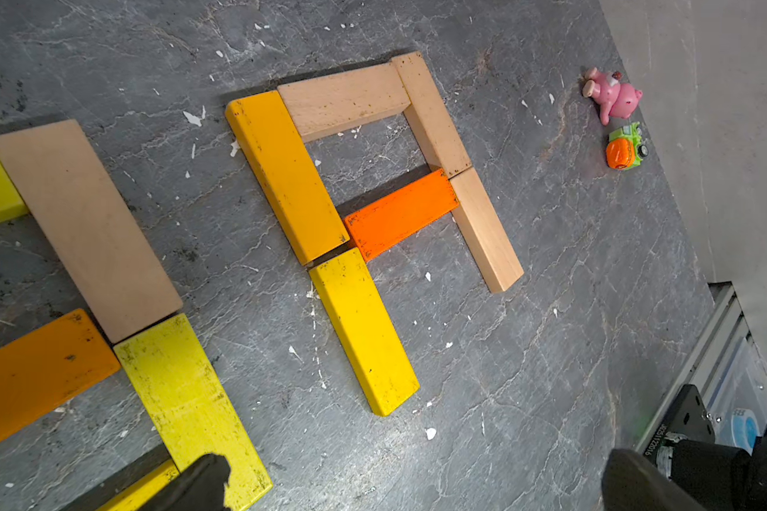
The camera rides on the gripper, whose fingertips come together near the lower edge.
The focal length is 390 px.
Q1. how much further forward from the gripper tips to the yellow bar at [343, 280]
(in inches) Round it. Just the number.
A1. 5

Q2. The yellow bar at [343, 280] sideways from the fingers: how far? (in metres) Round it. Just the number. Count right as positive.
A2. -0.04

